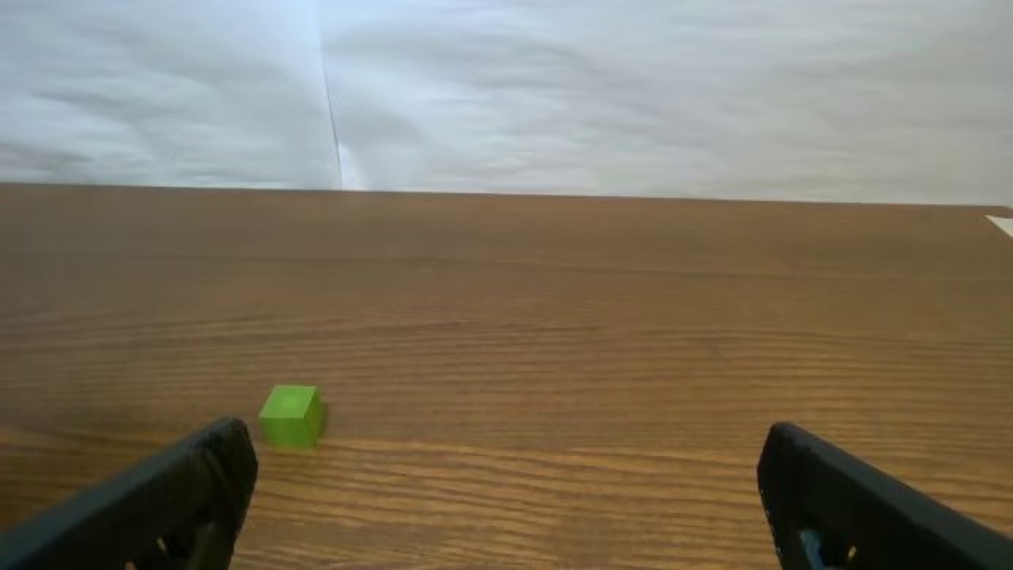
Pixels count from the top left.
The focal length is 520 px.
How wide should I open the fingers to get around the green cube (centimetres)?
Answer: 3.4 cm
